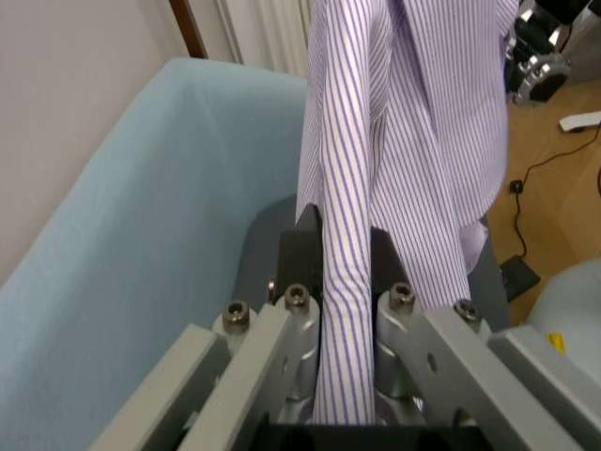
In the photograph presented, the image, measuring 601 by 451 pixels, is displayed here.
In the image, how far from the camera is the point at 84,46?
0.553 metres

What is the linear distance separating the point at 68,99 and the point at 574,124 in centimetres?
175.1

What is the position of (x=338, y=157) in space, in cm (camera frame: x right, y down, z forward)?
(1.5, -1.9, 11.4)

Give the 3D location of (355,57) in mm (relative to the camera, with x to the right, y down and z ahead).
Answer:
(23, -50, 120)

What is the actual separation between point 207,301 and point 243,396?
672mm

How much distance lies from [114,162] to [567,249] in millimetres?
1373

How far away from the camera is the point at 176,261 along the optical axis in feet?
2.017

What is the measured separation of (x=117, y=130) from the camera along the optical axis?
588 mm

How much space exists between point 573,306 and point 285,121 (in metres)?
0.741

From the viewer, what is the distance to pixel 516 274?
101.7 cm

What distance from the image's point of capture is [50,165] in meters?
0.487

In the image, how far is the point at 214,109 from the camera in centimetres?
75.4

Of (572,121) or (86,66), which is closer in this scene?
(86,66)

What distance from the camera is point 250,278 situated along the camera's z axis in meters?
0.810

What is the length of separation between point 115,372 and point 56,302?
4.58 inches

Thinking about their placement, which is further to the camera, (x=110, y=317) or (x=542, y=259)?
(x=542, y=259)

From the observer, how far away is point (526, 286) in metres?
0.992

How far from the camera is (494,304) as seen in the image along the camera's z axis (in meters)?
0.592

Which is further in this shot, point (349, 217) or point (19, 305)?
point (19, 305)

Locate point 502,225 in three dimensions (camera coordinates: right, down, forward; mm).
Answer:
(785, -4, 1156)

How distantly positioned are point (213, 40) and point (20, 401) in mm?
948

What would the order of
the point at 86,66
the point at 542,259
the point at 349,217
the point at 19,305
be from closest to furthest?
the point at 349,217, the point at 19,305, the point at 86,66, the point at 542,259

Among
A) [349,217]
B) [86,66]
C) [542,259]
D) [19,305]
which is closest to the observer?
[349,217]
